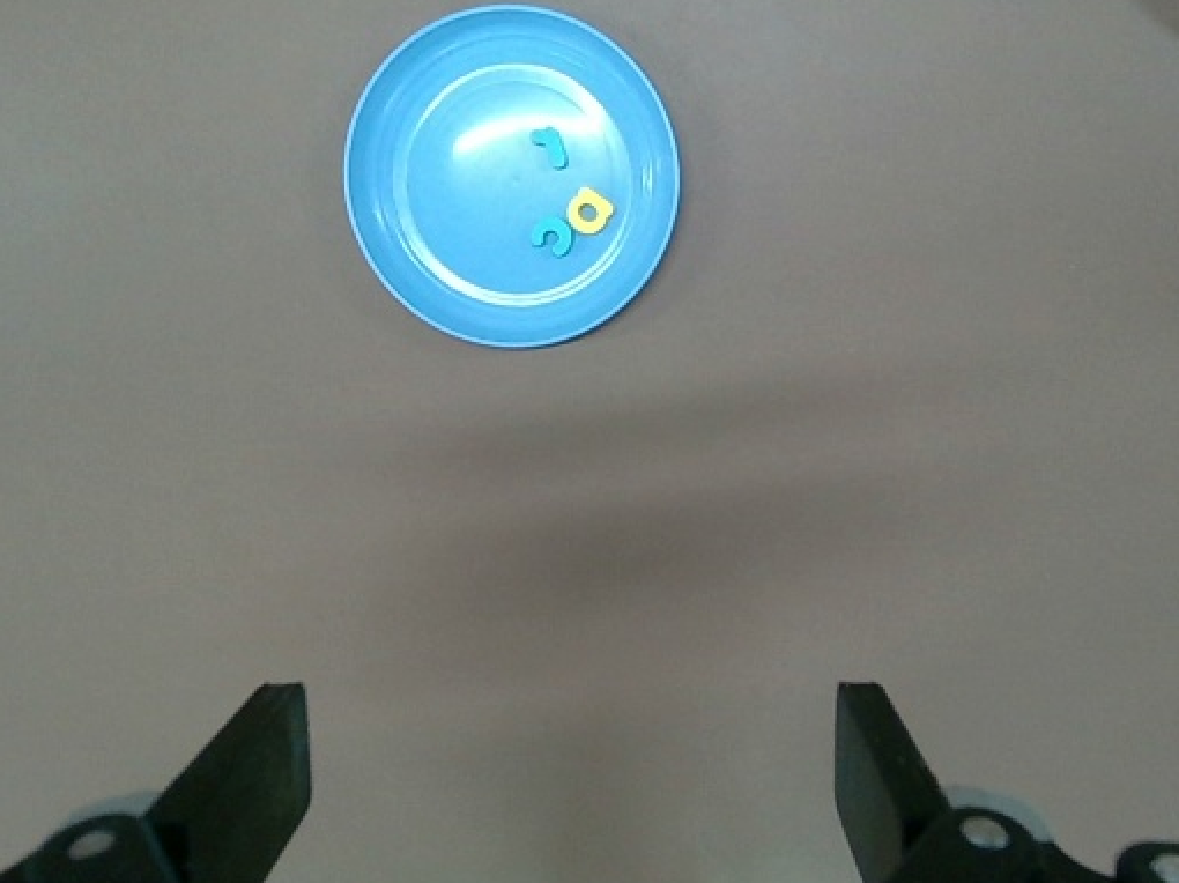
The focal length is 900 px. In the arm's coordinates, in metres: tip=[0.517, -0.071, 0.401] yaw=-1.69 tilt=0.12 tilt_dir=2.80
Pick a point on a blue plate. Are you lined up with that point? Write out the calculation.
Blue plate: at (514, 167)
Spot straight below the gripper: (633, 327)
Offset right in the image ≈ -0.070 m
Offset up in the image ≈ 0.099 m
Image right, in the arm's axes = (cos(yaw), sin(yaw)) = (cos(-1.69), sin(-1.69)) = (-0.119, -0.993)
Image up, in the arm's axes = (-sin(yaw), cos(yaw)) = (0.993, -0.119)
Move = offset right · image right + offset up · image up = -0.070 · (-0.119, -0.993) + 0.099 · (0.993, -0.119) = (0.107, 0.058) m
Target = tip + move = (0.517, -0.071) + (0.107, 0.058) = (0.624, -0.013) m
Distance to move = √(0.107² + 0.058²) = 0.122 m
Lined up (within 0.02 m)? 0.122 ≥ 0.02, so no
